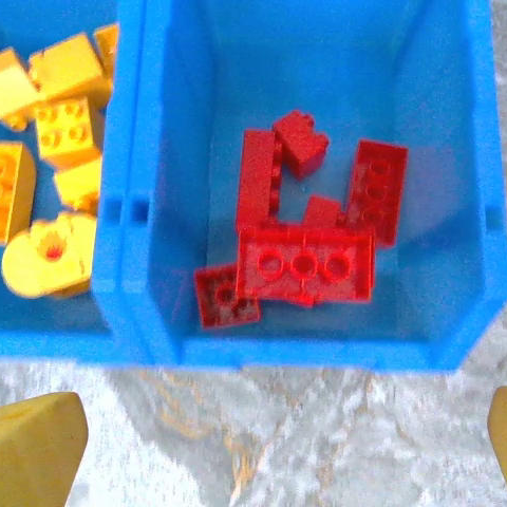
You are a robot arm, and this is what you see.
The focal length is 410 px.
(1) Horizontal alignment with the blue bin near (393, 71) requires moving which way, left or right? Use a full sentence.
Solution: Relative to the end effector, the blue bin near (393, 71) falls on the right.
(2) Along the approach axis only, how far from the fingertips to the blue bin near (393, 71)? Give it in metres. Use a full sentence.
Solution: The forward distance from the fingertips along the gripper's axis to the blue bin near (393, 71) is 0.251 m.
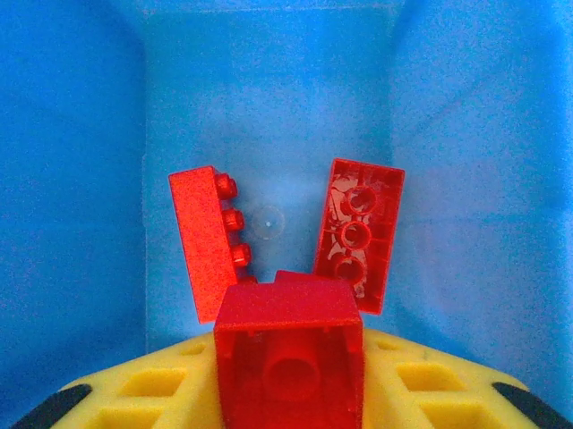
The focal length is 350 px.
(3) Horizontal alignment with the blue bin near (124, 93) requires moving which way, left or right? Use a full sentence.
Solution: Relative to the end effector, the blue bin near (124, 93) falls on the left.
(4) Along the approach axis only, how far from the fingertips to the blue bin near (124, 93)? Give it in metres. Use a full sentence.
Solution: The forward distance from the fingertips along the gripper's axis to the blue bin near (124, 93) is 0.096 m.
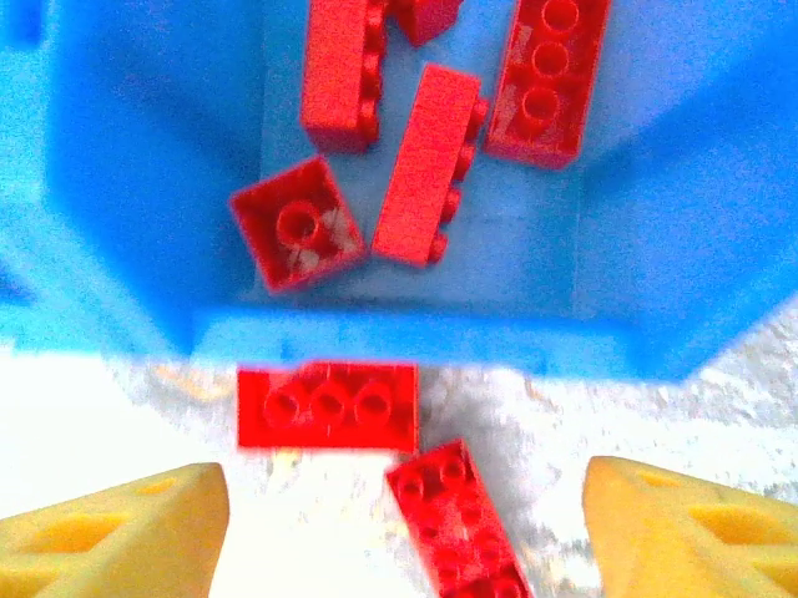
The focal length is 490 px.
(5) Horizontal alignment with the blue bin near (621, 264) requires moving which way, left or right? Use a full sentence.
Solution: Relative to the end effector, the blue bin near (621, 264) falls on the right.
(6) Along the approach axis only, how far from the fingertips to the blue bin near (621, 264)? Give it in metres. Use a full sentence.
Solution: The forward distance from the fingertips along the gripper's axis to the blue bin near (621, 264) is 0.075 m.
